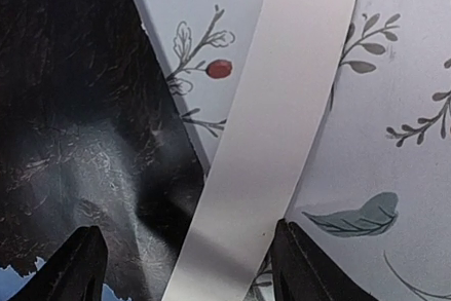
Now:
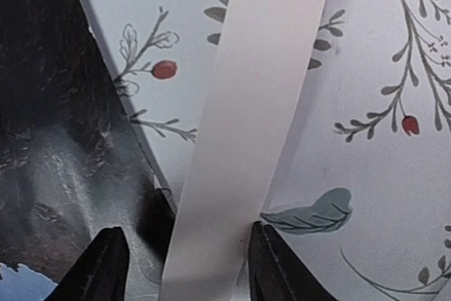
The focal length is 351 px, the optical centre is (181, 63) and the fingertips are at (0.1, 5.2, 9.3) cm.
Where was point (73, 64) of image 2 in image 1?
[124, 60]
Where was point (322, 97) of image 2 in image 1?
[375, 101]
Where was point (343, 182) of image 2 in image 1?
[391, 186]
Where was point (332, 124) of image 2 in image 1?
[384, 129]
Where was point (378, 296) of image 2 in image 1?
[416, 300]
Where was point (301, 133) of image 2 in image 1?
[354, 136]
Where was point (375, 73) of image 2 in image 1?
[427, 79]
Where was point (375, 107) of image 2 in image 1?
[426, 113]
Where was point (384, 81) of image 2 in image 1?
[435, 87]
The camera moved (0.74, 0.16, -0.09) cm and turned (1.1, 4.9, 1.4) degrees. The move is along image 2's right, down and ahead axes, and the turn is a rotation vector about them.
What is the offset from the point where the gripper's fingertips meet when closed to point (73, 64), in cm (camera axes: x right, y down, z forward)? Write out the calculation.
Match in image 1: (124, 60)
Lens distortion: too large to triangulate
Estimated depth ≈ 11.2 cm
Right of the camera ≈ -3.6 cm
Down from the camera ≈ 0.0 cm
Offset = (right, down, depth) − fingertips = (-3.6, 0.0, 11.2) − (0.1, 5.2, 9.3) = (-3.7, -5.2, 1.9) cm
Would the fingertips close on that exact spot? no
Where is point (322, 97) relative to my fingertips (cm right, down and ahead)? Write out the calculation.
Match in image 1: (375, 101)
Lens distortion: too large to triangulate
Estimated depth ≈ 9.2 cm
Right of the camera ≈ 3.9 cm
Down from the camera ≈ 0.9 cm
Offset = (right, down, depth) − fingertips = (3.9, 0.9, 9.2) − (0.1, 5.2, 9.3) = (3.8, -4.3, -0.1) cm
Would the fingertips close on that exact spot? no
